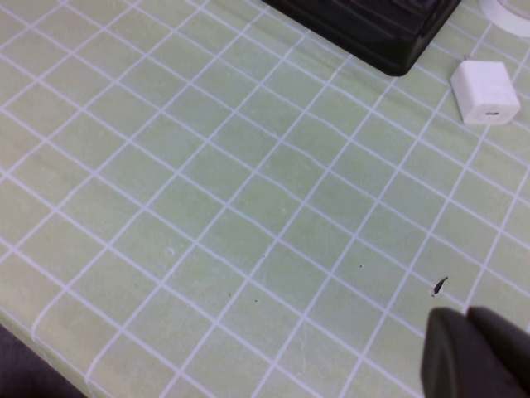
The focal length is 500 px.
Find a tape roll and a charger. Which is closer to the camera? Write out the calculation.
Tape roll: at (505, 18), depth ≈ 55.8 cm
Charger: at (484, 93), depth ≈ 46.9 cm
Depths: 46.9 < 55.8
Answer: charger
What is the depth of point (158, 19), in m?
0.489
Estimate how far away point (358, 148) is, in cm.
45.1
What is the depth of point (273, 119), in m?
0.452
